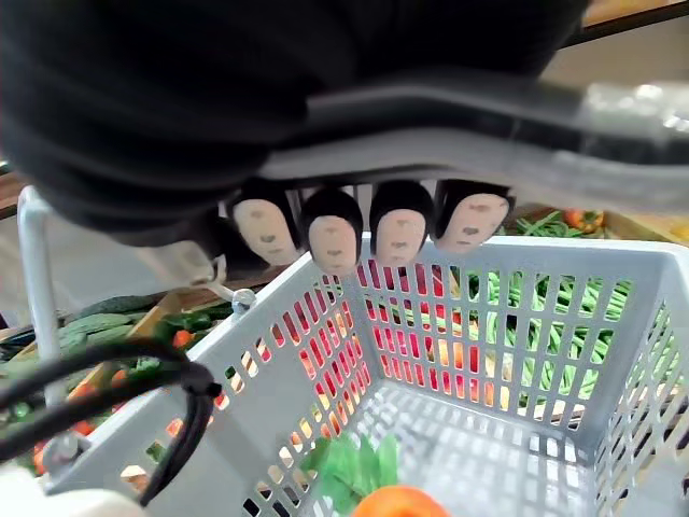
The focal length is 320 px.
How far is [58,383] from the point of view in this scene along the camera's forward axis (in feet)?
0.52

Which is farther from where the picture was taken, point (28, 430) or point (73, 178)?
point (28, 430)

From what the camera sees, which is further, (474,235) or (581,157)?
(474,235)

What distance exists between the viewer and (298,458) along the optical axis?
29.0cm

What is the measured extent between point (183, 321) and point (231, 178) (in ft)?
2.60

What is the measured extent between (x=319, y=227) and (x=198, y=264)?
0.03 metres

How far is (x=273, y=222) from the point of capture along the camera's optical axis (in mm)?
80

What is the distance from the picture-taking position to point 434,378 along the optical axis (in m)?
0.36

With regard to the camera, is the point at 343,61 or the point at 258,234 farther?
the point at 258,234

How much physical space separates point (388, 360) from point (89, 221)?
0.35 metres

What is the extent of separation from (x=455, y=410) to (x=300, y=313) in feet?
0.65

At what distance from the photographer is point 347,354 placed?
1.057ft

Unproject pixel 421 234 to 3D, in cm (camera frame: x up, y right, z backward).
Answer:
(1.0, 2.3, -8.8)

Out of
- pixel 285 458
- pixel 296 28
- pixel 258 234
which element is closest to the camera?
pixel 296 28

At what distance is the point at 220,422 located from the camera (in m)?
0.21

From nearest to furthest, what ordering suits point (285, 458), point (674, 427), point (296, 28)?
point (296, 28) → point (674, 427) → point (285, 458)

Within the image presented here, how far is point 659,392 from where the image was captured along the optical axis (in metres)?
0.19

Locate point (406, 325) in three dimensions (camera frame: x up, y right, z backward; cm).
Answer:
(-5.6, 7.1, -33.5)

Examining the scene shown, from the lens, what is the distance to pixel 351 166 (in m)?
0.07

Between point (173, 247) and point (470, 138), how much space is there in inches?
2.70

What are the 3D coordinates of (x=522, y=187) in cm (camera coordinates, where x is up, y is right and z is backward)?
(1.6, 3.6, -6.3)

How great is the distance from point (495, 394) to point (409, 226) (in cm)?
30.1

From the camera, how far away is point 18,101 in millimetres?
49
